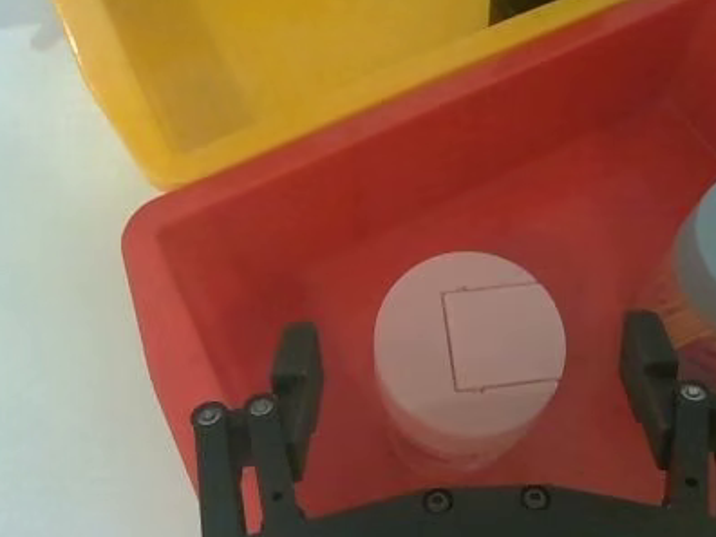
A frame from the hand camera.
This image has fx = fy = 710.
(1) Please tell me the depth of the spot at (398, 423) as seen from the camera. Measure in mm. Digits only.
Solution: 196
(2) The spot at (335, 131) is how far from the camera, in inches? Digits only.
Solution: 8.9
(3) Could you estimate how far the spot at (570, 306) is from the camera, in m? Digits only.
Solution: 0.266
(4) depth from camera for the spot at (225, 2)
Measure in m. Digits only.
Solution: 0.340
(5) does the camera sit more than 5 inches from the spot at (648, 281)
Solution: yes
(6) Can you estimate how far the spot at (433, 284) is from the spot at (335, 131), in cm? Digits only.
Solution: 6.8
